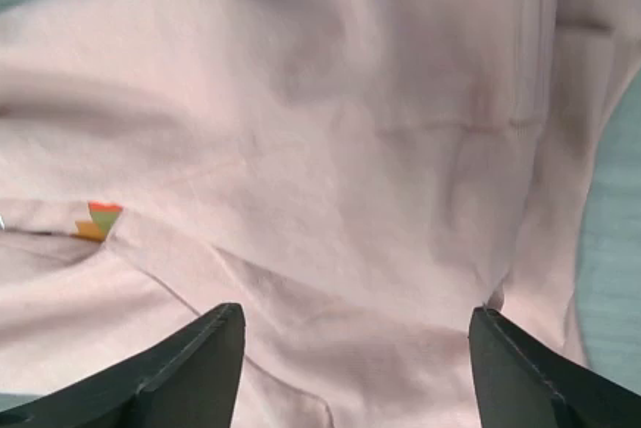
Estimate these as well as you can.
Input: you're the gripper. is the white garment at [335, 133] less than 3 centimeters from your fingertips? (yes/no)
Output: no
